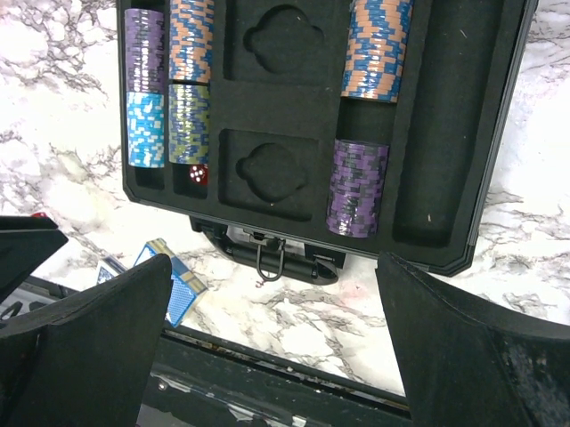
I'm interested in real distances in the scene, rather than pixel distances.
What is the Euclidean distance between the spot at column 416, row 399 and the spot at column 491, row 158? Round it. approx. 18 cm
For the log: distance between the spot at column 462, row 293 and the spot at column 164, row 269? Round it. approx. 11 cm
Need depth of the spot at column 491, row 158 from the camera. Round it. approx. 22 cm
Please report the distance between the lens and the spot at column 266, row 187. Round it. approx. 32 cm
How far are the spot at column 378, row 71 and the spot at column 232, row 293 from each other? Round it. approx. 29 cm
At what distance from the camera does the spot at column 462, row 293 appear? Round it. approx. 10 cm
I'd like the distance from the camera to the spot at column 232, row 293. Round it. approx. 40 cm
Need depth of the spot at column 164, row 269 from the camera. Round it. approx. 14 cm
